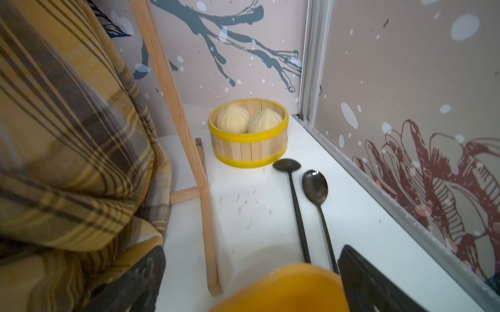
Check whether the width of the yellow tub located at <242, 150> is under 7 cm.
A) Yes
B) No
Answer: B
